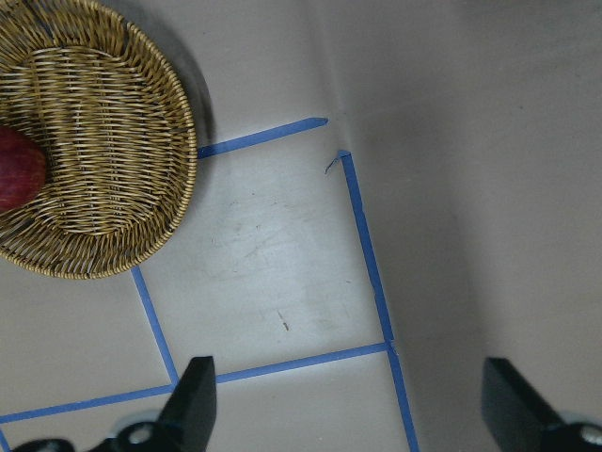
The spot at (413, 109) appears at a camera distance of 39 cm.
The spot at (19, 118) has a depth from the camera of 41 cm.
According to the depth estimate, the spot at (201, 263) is 44 cm from the camera.
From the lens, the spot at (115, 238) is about 43 cm away.
